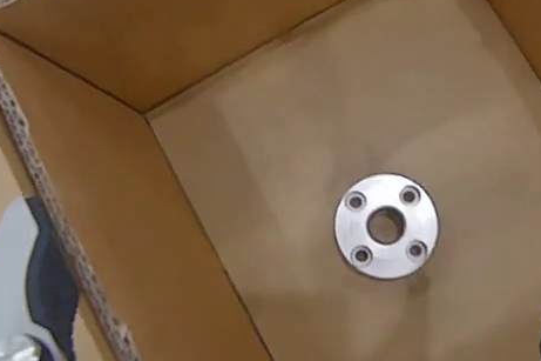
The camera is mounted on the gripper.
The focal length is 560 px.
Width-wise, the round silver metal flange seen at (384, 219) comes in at 2.2 inches.
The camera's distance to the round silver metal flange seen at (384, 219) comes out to 12.6 inches.
